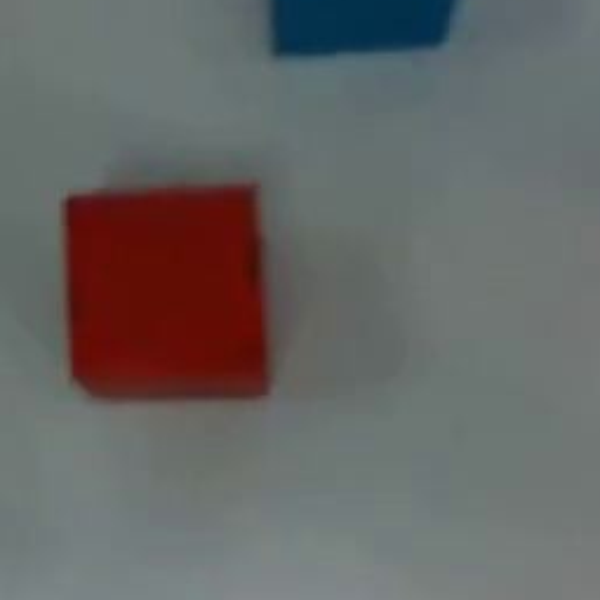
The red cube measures 4.8 cm across.
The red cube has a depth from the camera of 35.8 cm.
